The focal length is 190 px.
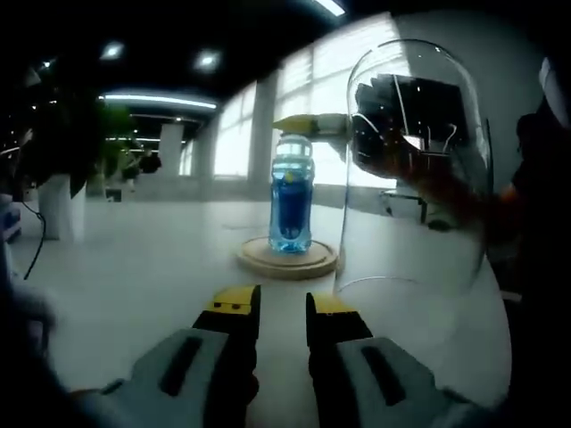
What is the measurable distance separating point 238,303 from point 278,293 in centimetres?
12.1

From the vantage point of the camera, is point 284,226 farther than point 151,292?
Yes

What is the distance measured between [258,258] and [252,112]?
10.089 ft

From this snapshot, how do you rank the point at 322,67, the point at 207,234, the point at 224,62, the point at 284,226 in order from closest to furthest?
1. the point at 284,226
2. the point at 207,234
3. the point at 322,67
4. the point at 224,62

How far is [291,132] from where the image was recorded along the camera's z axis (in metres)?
0.260

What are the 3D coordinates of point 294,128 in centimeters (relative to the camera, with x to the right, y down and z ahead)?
(0.6, -11.2, 25.5)

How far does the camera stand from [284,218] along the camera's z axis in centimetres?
28.6

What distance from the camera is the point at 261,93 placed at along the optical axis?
2.654 m

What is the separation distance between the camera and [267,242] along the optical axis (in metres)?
0.339

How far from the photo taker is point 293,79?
2097 millimetres

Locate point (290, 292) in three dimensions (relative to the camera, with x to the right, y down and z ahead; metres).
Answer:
(0.000, 0.098, 0.200)

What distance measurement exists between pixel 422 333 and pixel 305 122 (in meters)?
0.291

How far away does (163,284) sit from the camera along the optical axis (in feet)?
0.562

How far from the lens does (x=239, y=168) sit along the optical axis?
3.020 metres

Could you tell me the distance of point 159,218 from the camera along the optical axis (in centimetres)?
51.7

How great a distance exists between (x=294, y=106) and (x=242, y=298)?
7.742 feet

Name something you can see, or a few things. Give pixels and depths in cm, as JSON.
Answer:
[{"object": "white tabletop", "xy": [152, 267], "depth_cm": 20.1}]

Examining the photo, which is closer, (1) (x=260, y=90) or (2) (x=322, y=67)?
(2) (x=322, y=67)
